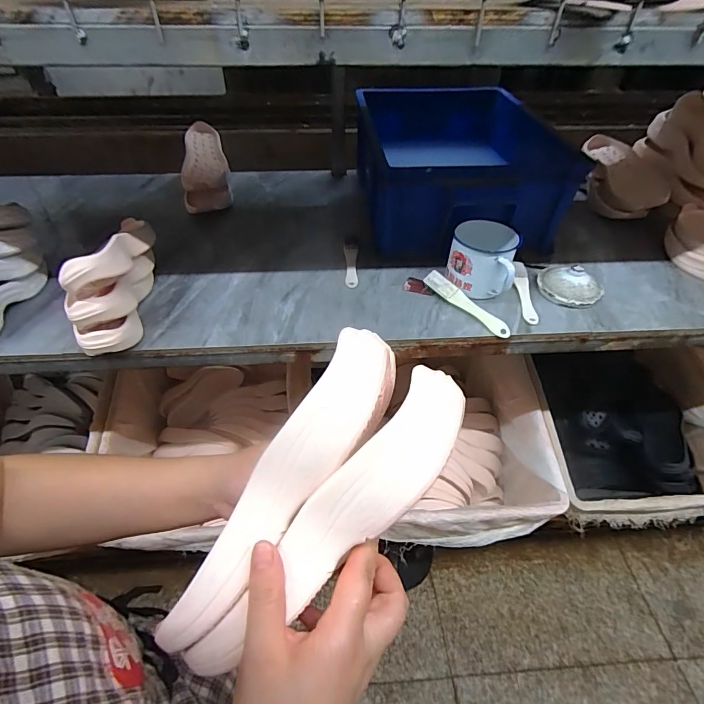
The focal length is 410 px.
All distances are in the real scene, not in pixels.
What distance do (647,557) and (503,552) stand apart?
1.478 feet

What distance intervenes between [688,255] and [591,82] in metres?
1.671

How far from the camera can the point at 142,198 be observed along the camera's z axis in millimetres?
983

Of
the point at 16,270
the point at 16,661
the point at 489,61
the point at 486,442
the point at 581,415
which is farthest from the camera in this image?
the point at 486,442

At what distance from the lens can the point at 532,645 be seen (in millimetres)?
1142

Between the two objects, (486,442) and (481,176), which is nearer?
(481,176)

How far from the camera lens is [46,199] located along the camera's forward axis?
1.041 meters

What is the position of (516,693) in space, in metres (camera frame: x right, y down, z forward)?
(0.423, 0.880, 1.069)

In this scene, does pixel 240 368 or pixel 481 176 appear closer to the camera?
pixel 481 176

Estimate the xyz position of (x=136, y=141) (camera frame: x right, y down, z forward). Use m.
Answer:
(-0.884, -0.860, 1.663)

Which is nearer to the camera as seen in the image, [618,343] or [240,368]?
[618,343]

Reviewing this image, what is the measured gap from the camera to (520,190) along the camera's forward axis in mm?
670

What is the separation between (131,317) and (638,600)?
1.543m

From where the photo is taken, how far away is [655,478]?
3.435 ft

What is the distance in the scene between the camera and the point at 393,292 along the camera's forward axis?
27.82 inches

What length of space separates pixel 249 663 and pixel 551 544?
54.77 inches

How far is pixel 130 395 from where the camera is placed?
127.0 centimetres

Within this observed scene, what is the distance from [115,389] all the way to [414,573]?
1.073 metres

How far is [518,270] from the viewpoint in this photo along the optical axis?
2.430ft

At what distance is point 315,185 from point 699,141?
0.870 meters

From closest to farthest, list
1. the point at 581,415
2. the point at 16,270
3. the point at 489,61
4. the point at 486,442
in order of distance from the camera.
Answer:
1. the point at 489,61
2. the point at 16,270
3. the point at 581,415
4. the point at 486,442

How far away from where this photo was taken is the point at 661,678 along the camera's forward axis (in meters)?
1.110

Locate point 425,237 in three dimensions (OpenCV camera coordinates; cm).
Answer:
(12.8, -20.1, 72.6)
